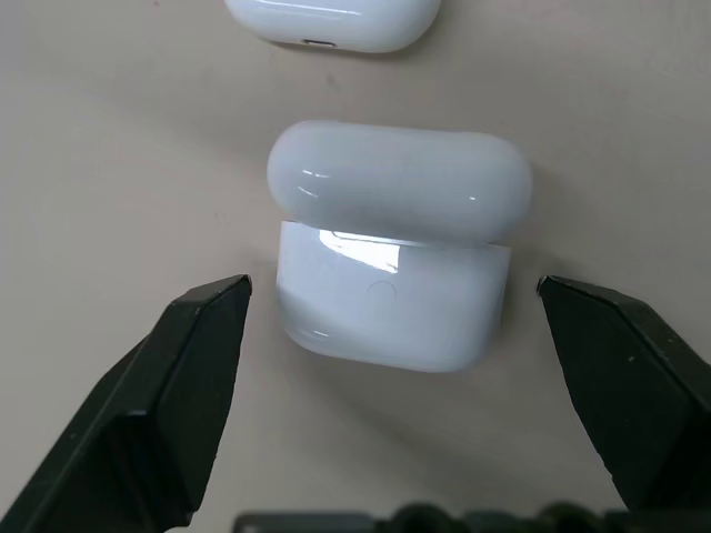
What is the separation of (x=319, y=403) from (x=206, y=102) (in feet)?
0.261

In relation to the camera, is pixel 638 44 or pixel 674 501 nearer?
pixel 674 501

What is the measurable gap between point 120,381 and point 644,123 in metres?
0.112

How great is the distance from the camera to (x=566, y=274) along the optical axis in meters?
0.097

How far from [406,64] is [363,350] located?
0.066 meters

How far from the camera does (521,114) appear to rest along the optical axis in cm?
9.7

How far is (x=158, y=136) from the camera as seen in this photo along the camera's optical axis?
113mm

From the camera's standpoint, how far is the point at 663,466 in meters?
0.064

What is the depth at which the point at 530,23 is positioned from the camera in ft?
0.312

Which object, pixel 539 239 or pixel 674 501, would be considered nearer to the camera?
pixel 674 501

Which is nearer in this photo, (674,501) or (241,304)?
(674,501)

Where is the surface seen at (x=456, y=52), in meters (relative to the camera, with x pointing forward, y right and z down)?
(0.098, 0.023, -0.049)

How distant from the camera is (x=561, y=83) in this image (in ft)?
0.312

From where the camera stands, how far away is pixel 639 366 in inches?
2.68

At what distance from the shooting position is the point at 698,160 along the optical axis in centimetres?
9.3

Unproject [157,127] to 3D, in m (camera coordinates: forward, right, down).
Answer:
(0.113, -0.052, -0.037)

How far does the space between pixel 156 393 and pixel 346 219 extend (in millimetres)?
41
